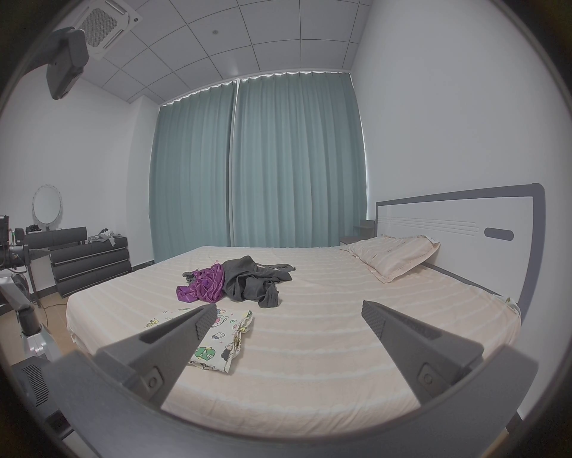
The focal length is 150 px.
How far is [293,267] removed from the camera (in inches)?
38.51

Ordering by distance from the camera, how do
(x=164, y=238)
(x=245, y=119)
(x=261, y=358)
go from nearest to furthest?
(x=261, y=358), (x=245, y=119), (x=164, y=238)

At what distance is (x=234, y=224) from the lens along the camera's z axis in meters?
1.935

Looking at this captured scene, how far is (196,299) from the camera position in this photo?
558 millimetres

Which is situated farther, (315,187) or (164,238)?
(164,238)

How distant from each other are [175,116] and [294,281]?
10.028 feet

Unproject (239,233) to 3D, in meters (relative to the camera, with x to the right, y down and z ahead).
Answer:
(-0.592, 0.056, 1.955)

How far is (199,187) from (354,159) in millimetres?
2107

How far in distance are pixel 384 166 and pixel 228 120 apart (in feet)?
6.735

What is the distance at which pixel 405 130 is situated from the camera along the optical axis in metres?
0.891

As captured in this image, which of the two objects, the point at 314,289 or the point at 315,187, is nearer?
the point at 314,289

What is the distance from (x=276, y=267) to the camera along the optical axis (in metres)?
0.962

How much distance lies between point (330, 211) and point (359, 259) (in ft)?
3.032

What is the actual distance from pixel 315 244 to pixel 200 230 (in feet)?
5.245

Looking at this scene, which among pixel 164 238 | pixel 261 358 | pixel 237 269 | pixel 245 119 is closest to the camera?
pixel 261 358

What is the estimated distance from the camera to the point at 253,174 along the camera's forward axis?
186.8 centimetres

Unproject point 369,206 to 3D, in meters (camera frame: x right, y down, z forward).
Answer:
(1.003, -0.276, 1.701)

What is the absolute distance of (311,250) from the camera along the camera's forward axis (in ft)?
4.611

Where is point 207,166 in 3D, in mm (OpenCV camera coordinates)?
(-1078, -862, 1911)

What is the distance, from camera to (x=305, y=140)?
5.803 ft

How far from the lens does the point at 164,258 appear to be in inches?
82.94

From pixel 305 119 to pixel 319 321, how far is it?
2156mm

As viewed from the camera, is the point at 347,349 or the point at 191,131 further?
the point at 191,131
